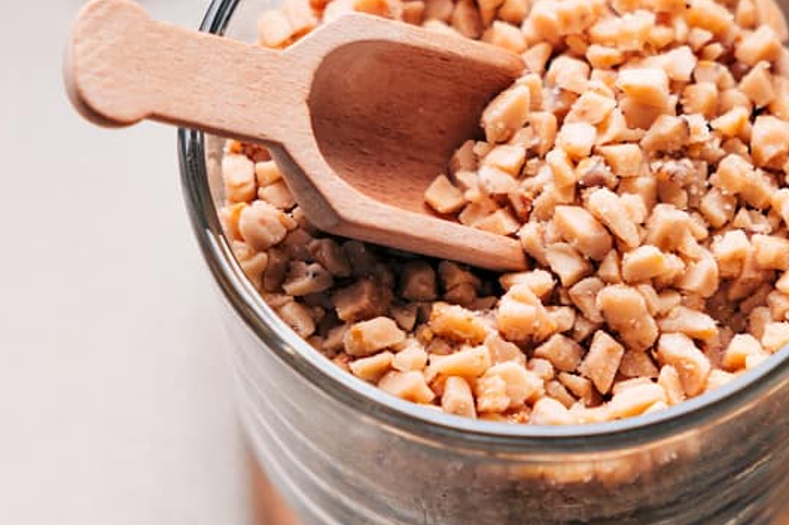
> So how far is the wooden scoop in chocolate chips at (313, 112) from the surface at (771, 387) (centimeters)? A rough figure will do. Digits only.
6
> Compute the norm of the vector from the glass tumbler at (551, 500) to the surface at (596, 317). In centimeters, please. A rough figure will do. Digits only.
2
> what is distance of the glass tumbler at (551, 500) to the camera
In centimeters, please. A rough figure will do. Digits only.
45
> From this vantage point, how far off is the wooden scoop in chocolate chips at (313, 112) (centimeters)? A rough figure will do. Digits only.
46
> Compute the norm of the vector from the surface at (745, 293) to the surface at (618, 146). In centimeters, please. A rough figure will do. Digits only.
2
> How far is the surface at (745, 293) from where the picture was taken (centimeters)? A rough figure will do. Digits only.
46
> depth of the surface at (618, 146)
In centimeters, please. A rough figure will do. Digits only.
46
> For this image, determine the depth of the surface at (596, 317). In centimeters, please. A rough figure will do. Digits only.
45
